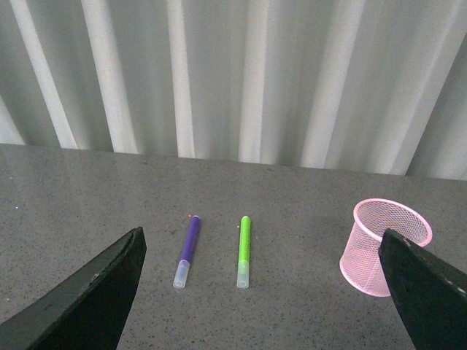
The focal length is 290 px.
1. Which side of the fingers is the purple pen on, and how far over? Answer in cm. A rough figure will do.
7 to the left
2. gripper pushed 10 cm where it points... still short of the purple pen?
yes
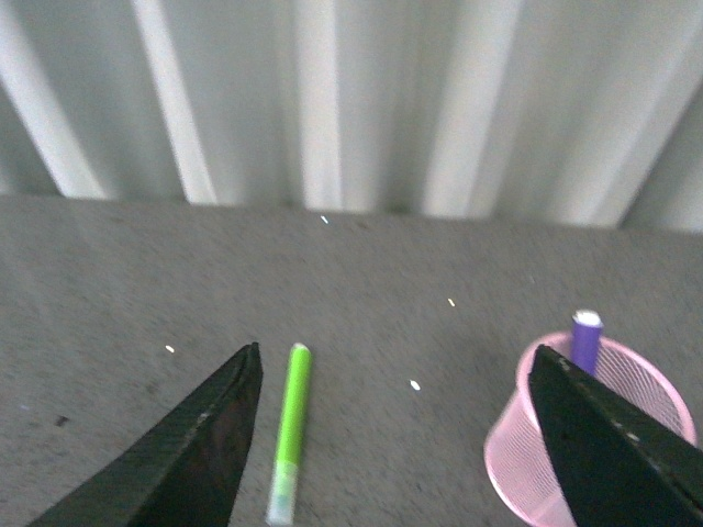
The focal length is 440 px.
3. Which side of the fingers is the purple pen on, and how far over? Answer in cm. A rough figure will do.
13 to the right
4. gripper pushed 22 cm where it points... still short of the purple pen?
no
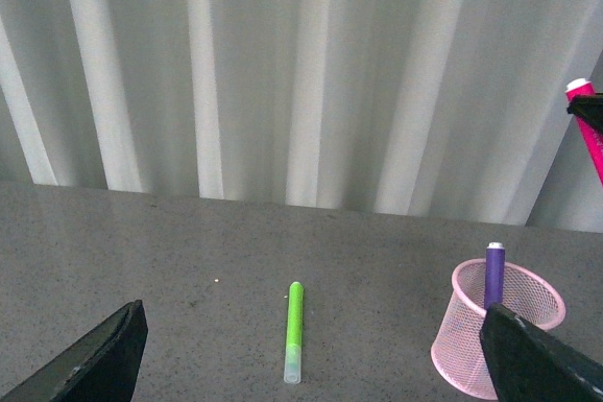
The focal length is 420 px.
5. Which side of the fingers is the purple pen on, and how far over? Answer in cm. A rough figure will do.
20 to the right
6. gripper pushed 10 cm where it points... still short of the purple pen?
yes
